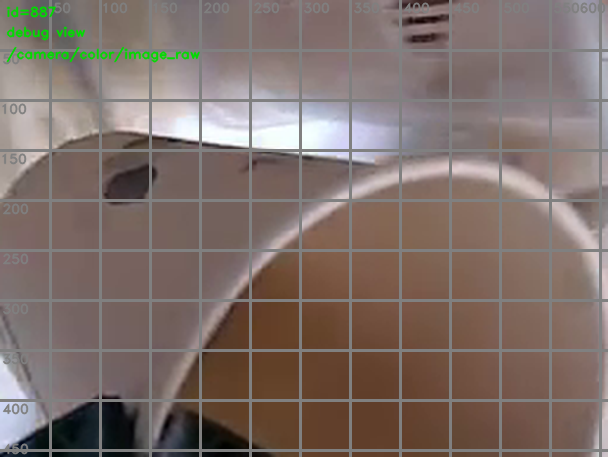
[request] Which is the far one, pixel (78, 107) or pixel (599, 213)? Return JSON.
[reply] {"answer": "pixel (599, 213)"}
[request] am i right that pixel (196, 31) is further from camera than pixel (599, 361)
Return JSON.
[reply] {"answer": true}
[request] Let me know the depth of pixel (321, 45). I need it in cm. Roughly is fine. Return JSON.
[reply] {"answer_cm": 21}
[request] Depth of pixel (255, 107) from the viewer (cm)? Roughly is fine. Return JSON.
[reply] {"answer_cm": 26}
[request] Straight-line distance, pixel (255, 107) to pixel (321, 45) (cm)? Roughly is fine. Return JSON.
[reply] {"answer_cm": 5}
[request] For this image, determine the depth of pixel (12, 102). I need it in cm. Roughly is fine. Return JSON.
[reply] {"answer_cm": 25}
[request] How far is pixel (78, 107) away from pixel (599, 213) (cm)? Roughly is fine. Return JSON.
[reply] {"answer_cm": 16}
